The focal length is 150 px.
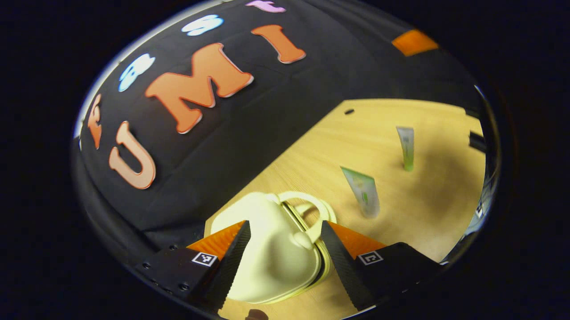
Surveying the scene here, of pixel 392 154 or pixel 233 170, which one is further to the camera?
pixel 233 170

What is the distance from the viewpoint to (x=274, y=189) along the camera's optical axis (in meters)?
0.540

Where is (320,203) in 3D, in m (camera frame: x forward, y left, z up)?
(0.244, -0.066, -0.084)

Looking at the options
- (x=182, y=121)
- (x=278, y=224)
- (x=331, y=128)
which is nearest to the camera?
(x=278, y=224)

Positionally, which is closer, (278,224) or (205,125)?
(278,224)

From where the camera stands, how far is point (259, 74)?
44.9cm

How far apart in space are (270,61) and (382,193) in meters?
0.610

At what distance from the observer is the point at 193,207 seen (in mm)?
559

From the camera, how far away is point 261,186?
603 millimetres

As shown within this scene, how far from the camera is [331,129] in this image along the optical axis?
565 millimetres

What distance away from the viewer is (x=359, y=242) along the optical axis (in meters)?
0.087

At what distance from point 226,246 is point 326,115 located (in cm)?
68.6

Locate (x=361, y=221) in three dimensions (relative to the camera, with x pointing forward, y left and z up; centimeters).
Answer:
(24.1, -15.9, -13.8)

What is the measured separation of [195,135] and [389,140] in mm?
655

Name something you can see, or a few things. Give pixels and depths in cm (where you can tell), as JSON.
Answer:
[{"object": "wooden table", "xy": [427, 195]}, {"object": "looped handle", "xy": [307, 209], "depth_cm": 34.4}, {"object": "small cream suitcase", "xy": [271, 254]}]

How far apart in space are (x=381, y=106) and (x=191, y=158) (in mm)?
785

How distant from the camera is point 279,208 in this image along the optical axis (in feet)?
0.850

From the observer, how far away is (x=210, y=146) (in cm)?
50.3
